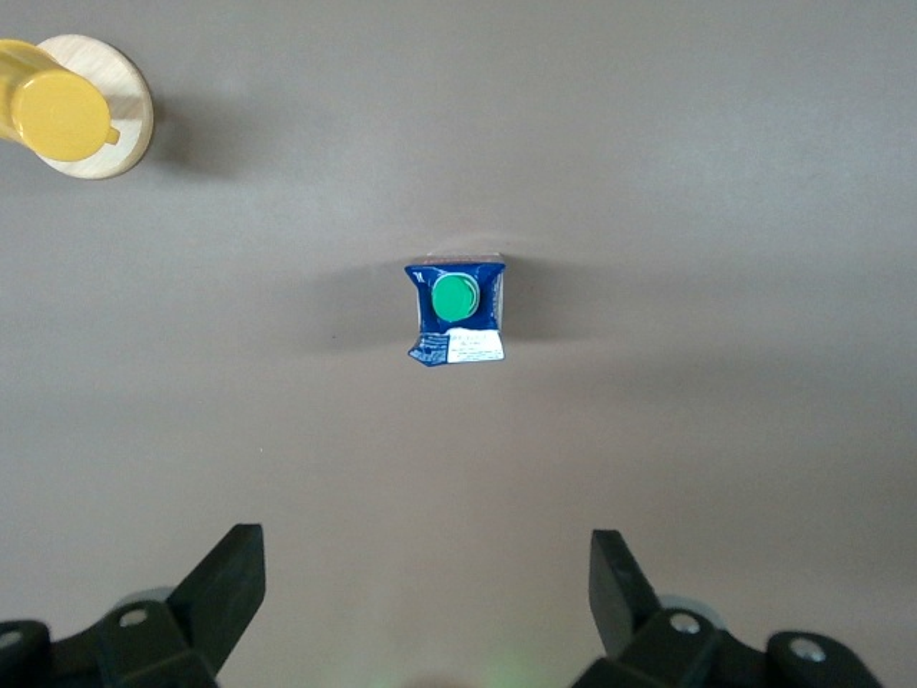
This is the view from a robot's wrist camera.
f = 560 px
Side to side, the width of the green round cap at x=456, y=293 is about 3.2 cm.
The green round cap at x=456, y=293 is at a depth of 37.6 cm.
